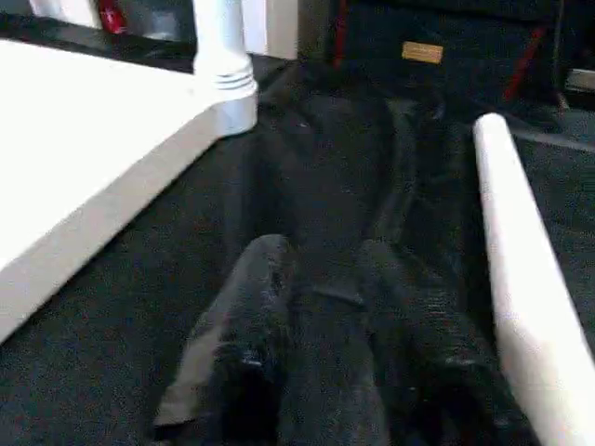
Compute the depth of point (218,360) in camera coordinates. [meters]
about 0.062 m
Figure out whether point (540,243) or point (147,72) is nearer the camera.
point (540,243)
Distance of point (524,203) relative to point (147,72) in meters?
about 0.341 m
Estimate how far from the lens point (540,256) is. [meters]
about 0.188 m
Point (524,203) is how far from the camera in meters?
about 0.222 m
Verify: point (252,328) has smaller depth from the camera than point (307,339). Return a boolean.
true
